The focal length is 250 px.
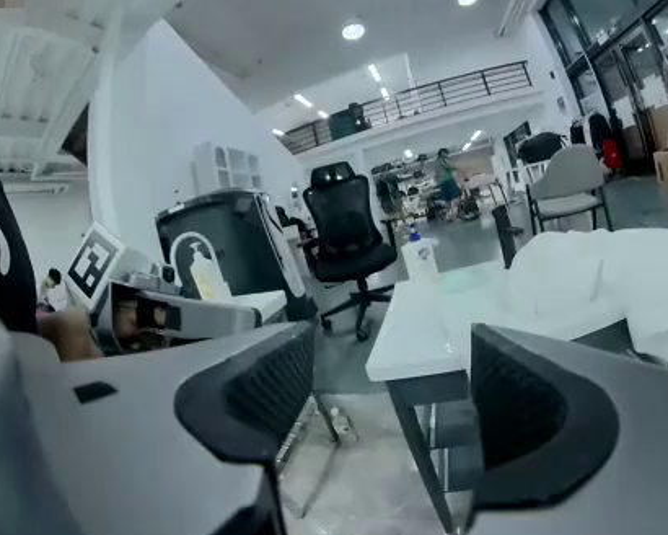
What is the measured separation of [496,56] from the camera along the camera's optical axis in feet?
13.738

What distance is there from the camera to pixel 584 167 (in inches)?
32.88

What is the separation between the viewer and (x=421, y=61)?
16.162 ft

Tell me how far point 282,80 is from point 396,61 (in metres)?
3.529

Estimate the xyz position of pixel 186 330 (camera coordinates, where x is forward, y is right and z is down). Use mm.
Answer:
(200, -121, 55)

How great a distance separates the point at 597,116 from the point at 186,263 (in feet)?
21.149

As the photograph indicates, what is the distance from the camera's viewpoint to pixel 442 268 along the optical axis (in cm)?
222.8

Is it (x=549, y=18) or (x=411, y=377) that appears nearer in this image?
(x=411, y=377)

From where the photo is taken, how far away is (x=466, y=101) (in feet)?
15.585

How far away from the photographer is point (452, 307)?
1.818 feet

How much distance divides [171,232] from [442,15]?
25.908 ft

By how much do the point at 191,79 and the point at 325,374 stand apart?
3575 millimetres

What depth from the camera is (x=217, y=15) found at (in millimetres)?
3620

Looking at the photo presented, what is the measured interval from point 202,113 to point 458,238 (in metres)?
3.810

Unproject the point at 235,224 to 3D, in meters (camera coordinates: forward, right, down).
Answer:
(1.361, -0.557, -0.224)

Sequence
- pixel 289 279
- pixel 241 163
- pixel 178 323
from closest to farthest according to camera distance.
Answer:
pixel 178 323 < pixel 289 279 < pixel 241 163

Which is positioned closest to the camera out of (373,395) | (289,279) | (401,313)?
(401,313)

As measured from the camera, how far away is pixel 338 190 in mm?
1850

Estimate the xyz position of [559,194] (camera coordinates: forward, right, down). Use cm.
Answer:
(98.5, 126.7, -34.7)

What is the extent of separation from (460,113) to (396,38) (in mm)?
2861

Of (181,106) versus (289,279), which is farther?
(181,106)

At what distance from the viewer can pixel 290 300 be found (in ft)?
5.576

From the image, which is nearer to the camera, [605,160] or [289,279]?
[289,279]
